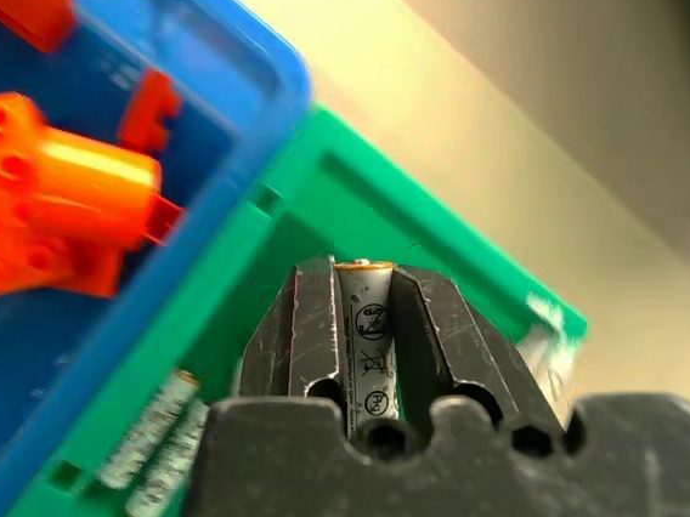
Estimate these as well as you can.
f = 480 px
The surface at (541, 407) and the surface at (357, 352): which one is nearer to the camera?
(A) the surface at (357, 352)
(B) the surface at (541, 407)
(B)
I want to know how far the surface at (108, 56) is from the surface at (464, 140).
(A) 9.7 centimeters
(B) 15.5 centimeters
(B)
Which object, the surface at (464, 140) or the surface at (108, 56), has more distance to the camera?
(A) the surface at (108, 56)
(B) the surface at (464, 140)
(B)
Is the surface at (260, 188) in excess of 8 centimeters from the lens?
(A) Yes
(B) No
(A)
